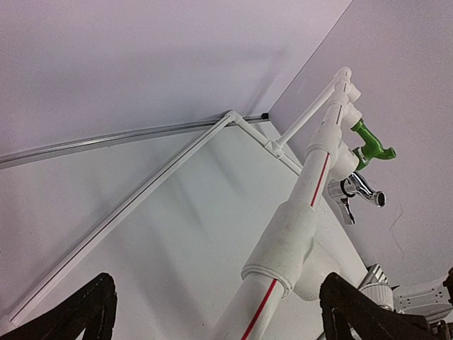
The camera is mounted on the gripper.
Would the chrome faucet at <345, 189> survive a crop that discards the right half of the image?
Answer: No
Relative to the gripper in the camera image, which side does the green faucet at <373, 149> leave unoccupied, left or right?
Answer: Left
To centre the green faucet at <373, 149> in a zoomed-in view, which direction should the view window pan, right or left?
Answer: Right
